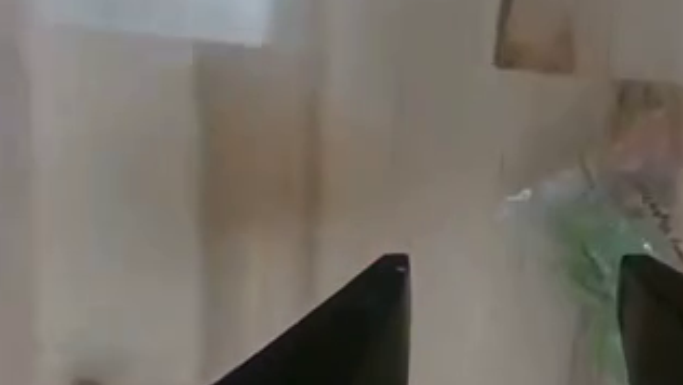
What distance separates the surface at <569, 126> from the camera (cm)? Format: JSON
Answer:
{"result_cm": 14.1}
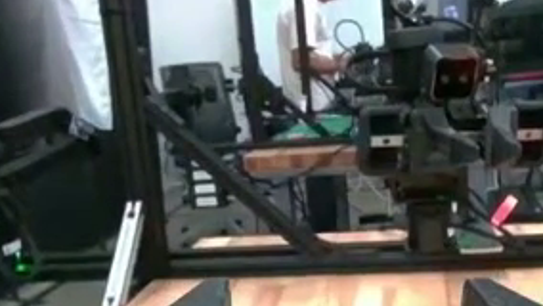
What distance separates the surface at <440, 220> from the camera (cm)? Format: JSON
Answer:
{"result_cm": 73.4}
